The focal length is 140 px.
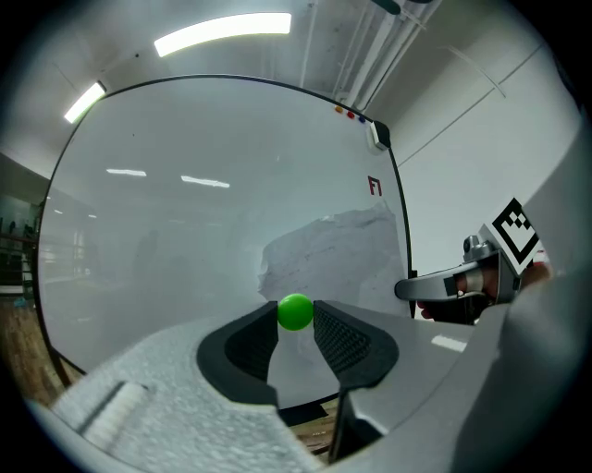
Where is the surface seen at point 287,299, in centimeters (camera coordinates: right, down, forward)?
(-0.7, 5.1, 10.3)

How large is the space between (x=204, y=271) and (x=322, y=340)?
205 mm

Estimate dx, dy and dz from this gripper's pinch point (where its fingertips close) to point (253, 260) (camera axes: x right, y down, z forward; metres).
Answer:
(-0.081, -0.010, 0.120)

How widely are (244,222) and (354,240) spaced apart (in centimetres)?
22.8

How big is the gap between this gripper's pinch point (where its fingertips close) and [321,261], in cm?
16.0

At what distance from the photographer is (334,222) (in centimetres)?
28.7

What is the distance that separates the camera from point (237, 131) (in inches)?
9.80

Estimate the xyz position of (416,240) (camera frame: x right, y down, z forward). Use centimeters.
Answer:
(110.9, 5.5, 105.6)

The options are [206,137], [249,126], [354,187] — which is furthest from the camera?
[354,187]

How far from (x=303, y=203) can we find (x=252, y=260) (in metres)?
0.15

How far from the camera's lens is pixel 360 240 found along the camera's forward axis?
0.30 metres

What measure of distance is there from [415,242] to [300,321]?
4.798 ft

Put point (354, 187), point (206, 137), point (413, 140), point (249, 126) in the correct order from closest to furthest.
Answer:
point (206, 137) → point (249, 126) → point (354, 187) → point (413, 140)

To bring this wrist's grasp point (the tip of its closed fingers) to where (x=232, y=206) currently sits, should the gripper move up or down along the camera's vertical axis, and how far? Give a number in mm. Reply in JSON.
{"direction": "up", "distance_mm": 103}

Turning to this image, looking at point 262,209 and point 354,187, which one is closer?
point 262,209

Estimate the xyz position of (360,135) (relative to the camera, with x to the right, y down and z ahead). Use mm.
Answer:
(211, -330, 381)

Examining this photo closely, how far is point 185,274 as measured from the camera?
0.622 ft

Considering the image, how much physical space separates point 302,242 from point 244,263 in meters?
0.11

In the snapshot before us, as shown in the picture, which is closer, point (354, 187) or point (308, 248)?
point (308, 248)

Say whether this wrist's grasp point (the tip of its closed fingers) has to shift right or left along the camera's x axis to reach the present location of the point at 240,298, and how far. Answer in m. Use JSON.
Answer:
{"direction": "left", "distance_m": 0.103}

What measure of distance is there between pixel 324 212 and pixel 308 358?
312 mm

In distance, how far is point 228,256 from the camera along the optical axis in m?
0.22

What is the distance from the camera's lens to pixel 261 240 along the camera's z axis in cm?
23.8

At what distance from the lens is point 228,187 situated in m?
0.23

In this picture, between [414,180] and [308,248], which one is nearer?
[308,248]

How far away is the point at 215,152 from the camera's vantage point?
0.23 metres

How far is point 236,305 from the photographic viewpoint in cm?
21.0
